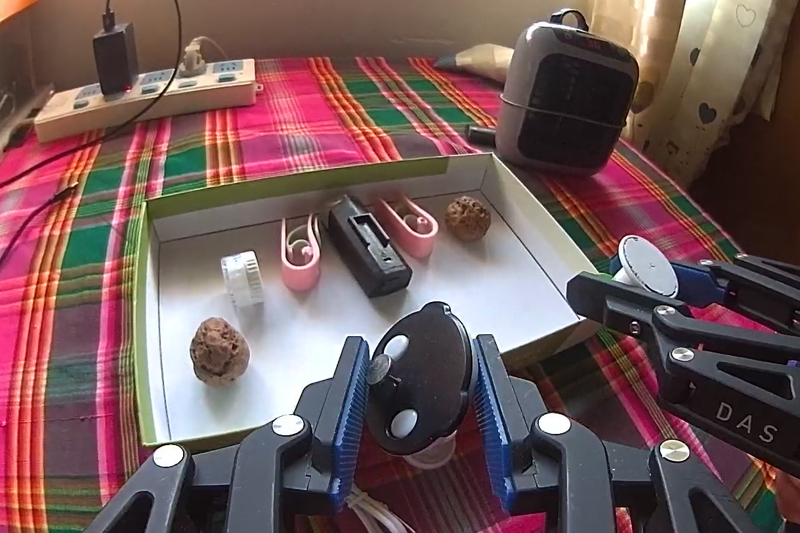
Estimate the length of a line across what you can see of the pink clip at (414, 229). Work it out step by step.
Real span: about 4.6 cm
Edges: (380, 199), (433, 247)
Span in the image = sqrt((433 - 380)^2 + (247 - 199)^2) = 72 px
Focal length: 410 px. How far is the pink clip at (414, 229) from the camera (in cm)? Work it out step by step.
Depth = focal length * real span / span in the image = 410 * 4.6 / 72 = 26.2 cm
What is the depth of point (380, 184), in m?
0.27
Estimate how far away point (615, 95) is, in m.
0.30
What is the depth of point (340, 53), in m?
0.55
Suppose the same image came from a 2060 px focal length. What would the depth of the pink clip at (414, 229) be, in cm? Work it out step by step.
Depth = focal length * real span / span in the image = 2060 * 4.6 / 72 = 131.6 cm
